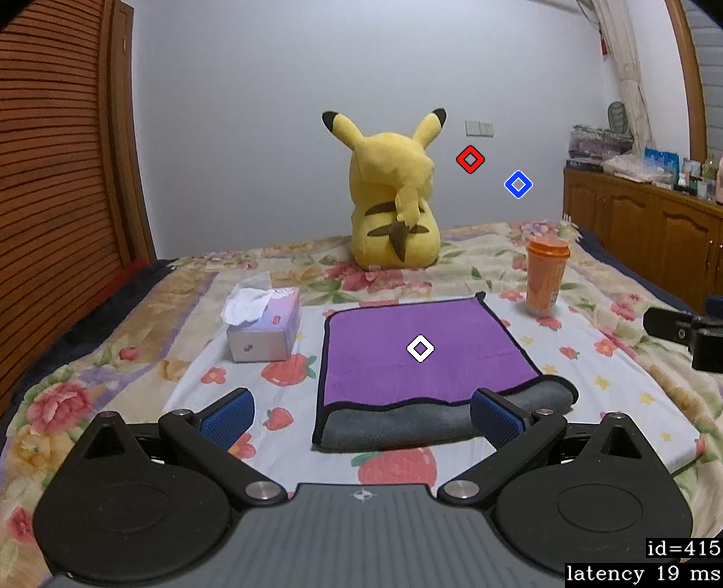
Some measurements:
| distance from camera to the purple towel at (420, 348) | 49 centimetres |
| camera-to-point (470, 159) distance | 169 centimetres |
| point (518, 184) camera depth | 176 centimetres |
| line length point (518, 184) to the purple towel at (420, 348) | 173 centimetres |
